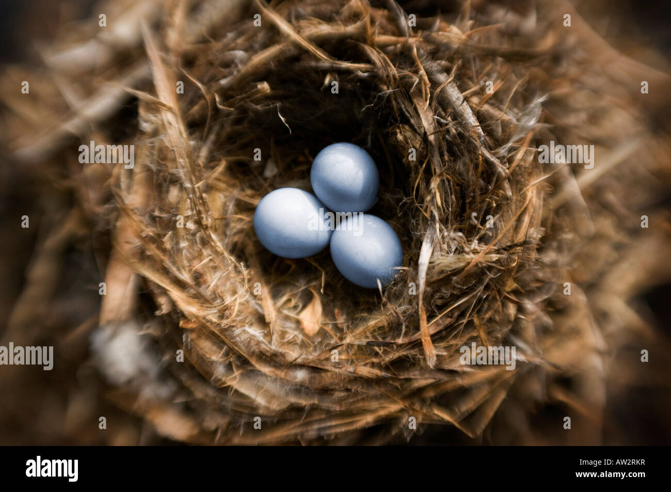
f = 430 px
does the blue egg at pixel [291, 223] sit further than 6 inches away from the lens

no

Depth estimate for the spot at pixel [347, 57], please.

10.3 centimetres

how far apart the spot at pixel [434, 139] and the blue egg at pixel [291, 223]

3.9 centimetres

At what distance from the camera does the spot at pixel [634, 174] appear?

9.8 centimetres

